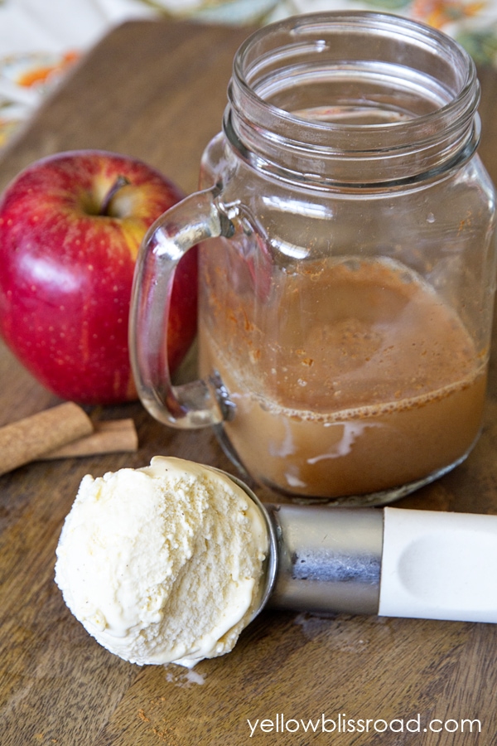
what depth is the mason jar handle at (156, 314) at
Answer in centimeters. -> 35 cm
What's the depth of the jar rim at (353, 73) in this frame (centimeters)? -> 37 cm
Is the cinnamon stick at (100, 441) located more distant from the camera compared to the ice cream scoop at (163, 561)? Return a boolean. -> True
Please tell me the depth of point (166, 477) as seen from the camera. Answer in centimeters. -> 32 cm
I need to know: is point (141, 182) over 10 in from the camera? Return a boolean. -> True
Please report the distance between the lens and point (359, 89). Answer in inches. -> 15 in
